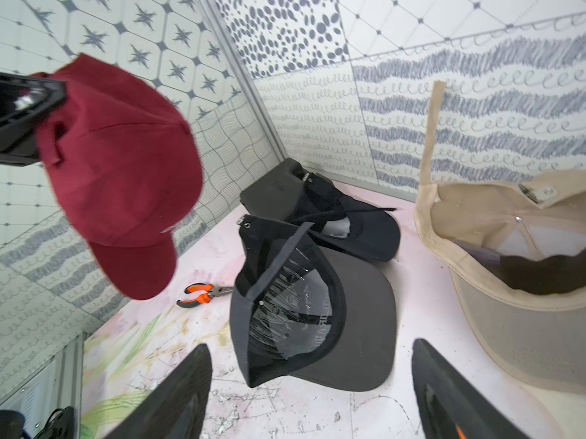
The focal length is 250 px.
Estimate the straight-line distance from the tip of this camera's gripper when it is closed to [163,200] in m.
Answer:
0.23

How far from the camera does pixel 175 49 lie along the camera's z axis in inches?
24.89

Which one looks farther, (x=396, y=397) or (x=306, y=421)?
(x=306, y=421)

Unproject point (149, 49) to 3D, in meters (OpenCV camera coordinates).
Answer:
(-0.339, -0.379, 0.603)

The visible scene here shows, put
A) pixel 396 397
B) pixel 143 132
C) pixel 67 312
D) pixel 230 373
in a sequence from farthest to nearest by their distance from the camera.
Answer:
pixel 67 312 > pixel 230 373 > pixel 396 397 > pixel 143 132

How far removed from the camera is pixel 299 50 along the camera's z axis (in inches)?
20.52

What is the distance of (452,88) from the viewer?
34.3 centimetres

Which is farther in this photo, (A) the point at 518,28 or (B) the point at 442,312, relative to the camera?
(B) the point at 442,312

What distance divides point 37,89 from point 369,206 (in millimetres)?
484

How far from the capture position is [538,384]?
247 mm

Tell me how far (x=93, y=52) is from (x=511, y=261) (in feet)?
2.82

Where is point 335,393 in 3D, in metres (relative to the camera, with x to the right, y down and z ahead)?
(0.058, 0.218, 0.332)

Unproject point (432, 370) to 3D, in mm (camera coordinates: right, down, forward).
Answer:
(49, 49, 84)

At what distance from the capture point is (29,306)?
24.01 inches

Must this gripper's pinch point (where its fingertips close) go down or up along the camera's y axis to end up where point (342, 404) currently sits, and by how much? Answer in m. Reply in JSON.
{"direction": "down", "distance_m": 0.176}

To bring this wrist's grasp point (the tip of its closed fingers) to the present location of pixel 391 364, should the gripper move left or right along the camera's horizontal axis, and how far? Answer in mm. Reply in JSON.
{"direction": "right", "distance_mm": 125}

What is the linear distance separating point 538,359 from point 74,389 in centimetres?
80.0

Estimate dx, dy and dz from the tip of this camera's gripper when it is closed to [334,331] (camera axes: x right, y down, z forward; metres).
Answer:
(0.054, 0.101, 0.259)

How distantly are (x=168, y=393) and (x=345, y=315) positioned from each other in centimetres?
32.1

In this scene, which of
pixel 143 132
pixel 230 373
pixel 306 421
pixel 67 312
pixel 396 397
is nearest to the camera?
pixel 143 132

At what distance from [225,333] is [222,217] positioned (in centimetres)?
41.8

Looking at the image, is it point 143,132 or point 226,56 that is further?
point 226,56

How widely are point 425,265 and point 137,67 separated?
0.74 metres

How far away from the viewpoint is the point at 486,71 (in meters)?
0.30

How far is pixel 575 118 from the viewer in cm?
26.5

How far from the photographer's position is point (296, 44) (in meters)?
0.52

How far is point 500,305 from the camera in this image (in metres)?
0.28
